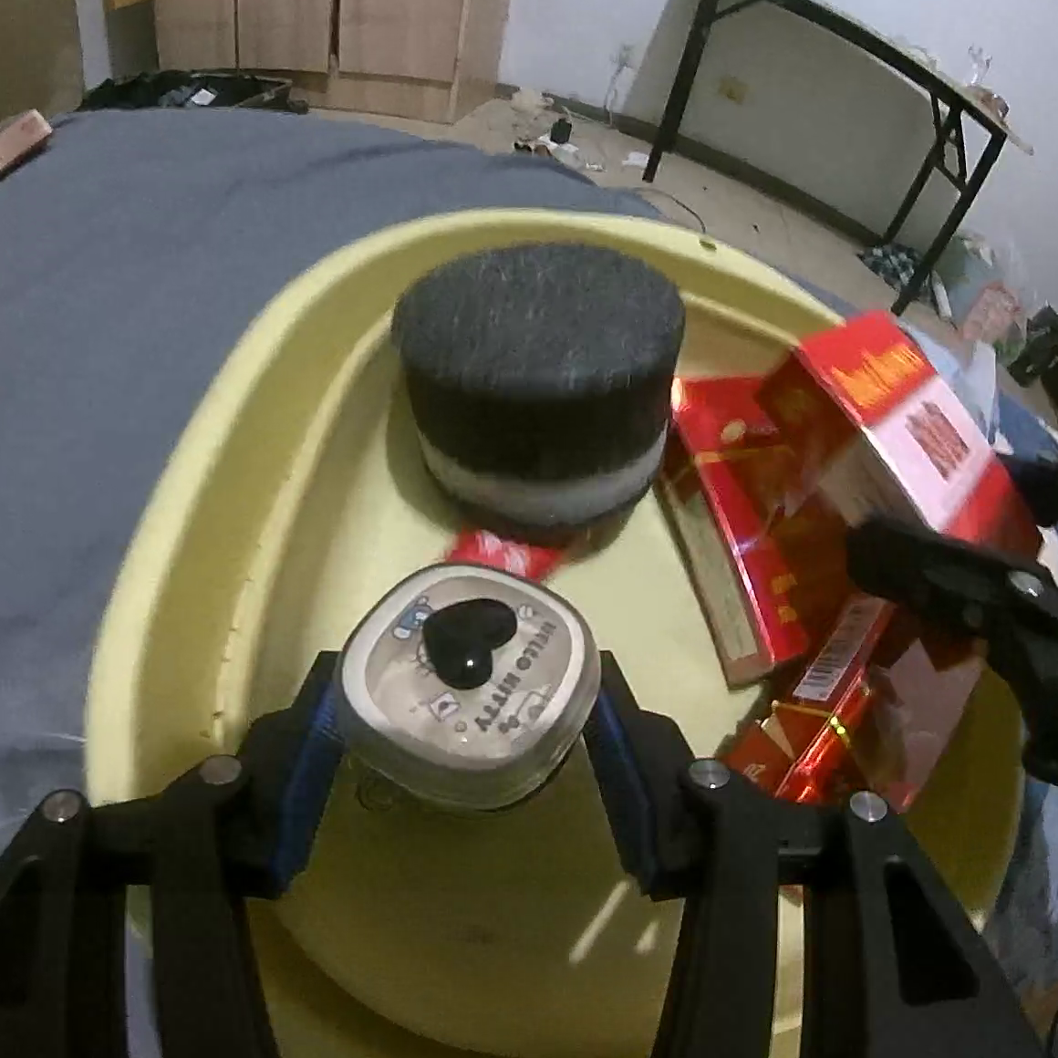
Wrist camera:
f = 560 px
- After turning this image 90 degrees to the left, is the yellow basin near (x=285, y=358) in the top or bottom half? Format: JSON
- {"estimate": "bottom"}
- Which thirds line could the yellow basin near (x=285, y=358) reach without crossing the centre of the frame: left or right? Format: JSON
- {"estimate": "left"}
